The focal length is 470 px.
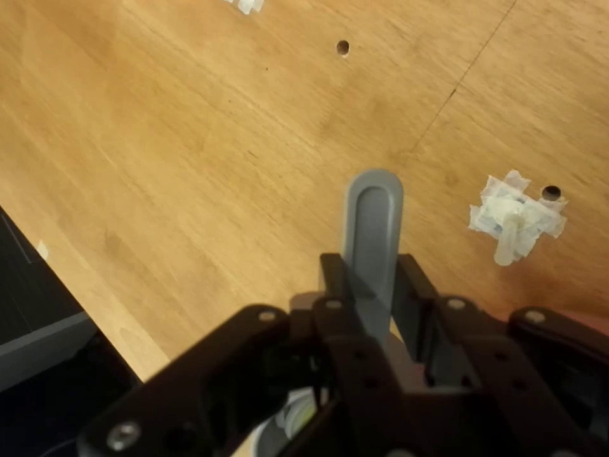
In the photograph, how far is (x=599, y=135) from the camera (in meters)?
0.25

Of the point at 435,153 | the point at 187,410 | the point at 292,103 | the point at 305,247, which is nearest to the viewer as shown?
the point at 187,410

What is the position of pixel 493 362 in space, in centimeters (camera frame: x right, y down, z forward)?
(3.9, 2.8, 9.8)

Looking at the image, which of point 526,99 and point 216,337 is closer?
point 216,337

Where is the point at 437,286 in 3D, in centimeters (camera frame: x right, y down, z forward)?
(8.9, 3.9, 31.8)

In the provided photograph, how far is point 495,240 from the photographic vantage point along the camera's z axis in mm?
291

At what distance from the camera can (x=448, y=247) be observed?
307mm

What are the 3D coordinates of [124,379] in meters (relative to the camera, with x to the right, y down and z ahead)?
(-0.740, 0.618, 1.873)

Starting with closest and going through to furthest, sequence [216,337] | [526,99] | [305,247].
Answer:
[216,337] < [526,99] < [305,247]

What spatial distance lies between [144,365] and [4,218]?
1262 mm

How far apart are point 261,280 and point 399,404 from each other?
12.83 inches

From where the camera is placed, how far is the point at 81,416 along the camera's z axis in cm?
169.3

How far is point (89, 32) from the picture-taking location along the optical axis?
1.475ft

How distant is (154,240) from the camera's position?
18.57 inches

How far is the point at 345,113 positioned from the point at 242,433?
0.25 meters

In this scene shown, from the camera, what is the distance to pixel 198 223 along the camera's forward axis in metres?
0.43

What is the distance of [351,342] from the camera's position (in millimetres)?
103

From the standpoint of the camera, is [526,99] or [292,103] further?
[292,103]

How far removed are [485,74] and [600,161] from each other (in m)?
0.08

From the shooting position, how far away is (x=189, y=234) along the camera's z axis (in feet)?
1.45

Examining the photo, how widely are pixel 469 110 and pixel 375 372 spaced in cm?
22.8

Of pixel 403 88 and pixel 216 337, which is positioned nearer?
pixel 216 337

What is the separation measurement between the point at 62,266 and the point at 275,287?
0.35m
